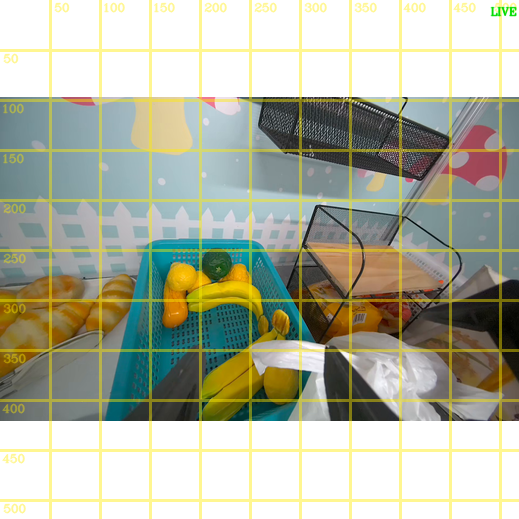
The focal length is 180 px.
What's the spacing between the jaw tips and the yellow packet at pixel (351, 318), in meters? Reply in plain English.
About 0.325 m from the yellow packet at pixel (351, 318).
